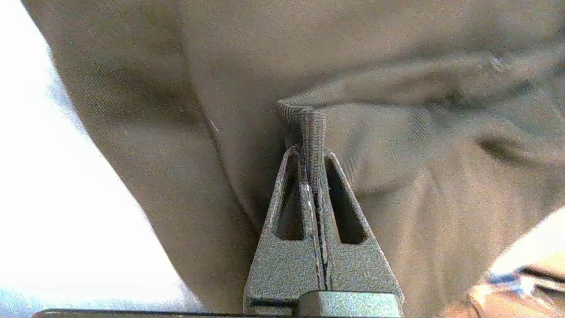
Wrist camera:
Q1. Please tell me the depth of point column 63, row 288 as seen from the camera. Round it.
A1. 5 inches

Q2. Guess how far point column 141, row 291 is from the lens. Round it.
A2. 6 inches

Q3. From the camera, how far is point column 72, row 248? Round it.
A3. 6 inches

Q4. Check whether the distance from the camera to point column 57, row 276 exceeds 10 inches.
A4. Nope

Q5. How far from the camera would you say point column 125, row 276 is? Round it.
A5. 6 inches

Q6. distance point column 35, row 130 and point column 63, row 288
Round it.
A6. 3 inches

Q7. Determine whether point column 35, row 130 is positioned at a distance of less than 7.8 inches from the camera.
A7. Yep

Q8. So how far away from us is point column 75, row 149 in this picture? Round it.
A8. 5 inches

